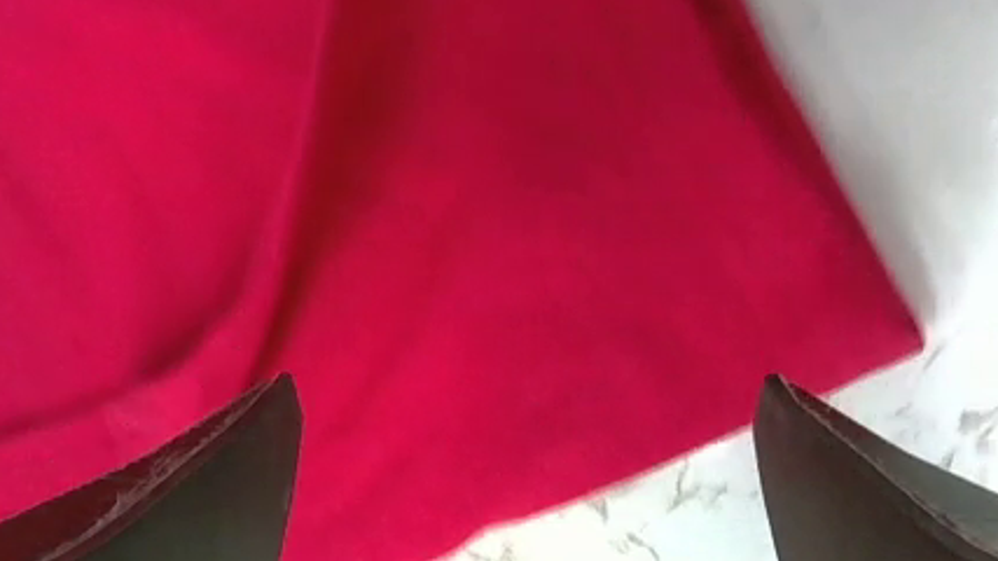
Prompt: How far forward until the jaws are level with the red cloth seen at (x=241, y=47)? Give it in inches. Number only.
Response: 3.5

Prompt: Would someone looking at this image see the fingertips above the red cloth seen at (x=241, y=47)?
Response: no

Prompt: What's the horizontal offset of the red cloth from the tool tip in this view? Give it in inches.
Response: 2.5 left

